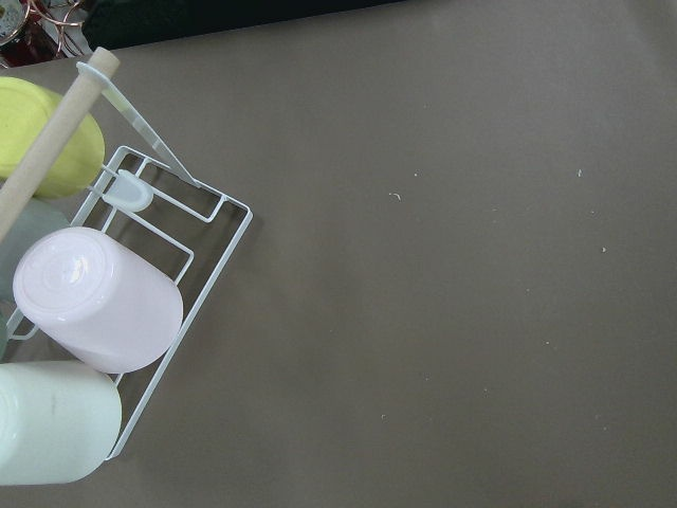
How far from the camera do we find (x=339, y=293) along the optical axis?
416 mm

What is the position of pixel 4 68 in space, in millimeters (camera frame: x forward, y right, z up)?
(472, -323, 182)

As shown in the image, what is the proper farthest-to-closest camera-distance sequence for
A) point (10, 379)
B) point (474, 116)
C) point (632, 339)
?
point (474, 116), point (632, 339), point (10, 379)

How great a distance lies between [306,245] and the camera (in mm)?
425

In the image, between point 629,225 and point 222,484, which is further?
point 629,225

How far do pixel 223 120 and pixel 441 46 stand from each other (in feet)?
0.710

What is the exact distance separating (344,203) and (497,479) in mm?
257

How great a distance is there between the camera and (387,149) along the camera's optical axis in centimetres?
44.4

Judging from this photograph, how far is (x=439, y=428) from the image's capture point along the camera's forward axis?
0.394m

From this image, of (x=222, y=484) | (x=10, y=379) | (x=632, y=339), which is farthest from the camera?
(x=632, y=339)

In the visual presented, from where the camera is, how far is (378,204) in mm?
433

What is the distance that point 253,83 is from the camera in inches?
17.98

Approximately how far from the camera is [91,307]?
253 mm

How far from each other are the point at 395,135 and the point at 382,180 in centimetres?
4.4

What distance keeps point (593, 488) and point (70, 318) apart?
1.290 ft

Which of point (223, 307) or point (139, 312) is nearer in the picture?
point (139, 312)

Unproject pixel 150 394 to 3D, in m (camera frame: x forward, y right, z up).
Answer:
(0.395, -0.151, -0.110)

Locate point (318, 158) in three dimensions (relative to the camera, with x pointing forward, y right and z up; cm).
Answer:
(44.1, -1.8, 8.8)

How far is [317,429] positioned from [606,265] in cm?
28.1

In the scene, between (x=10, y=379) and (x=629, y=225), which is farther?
(x=629, y=225)

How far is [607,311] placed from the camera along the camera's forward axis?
0.414 metres

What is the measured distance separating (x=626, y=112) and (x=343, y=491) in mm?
416

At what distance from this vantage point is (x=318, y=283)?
0.418m
